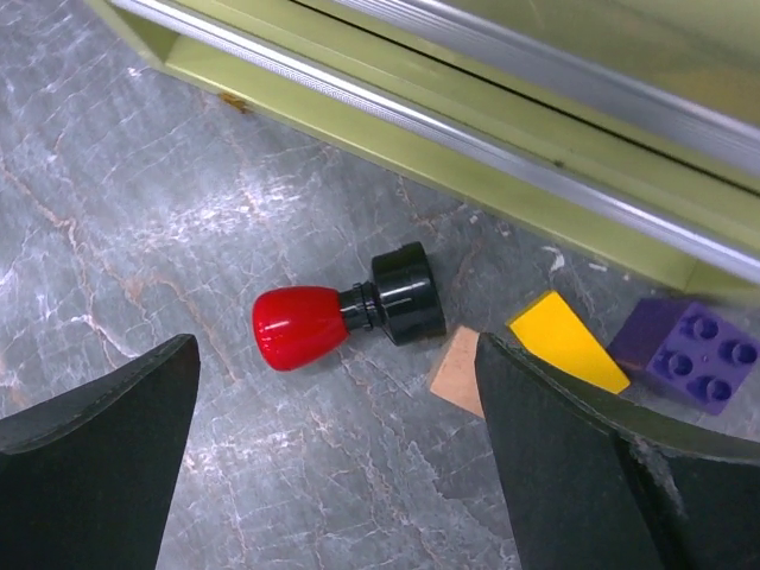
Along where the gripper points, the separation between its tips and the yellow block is 4.2 centimetres.
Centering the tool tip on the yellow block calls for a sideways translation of 8.9 centimetres right.
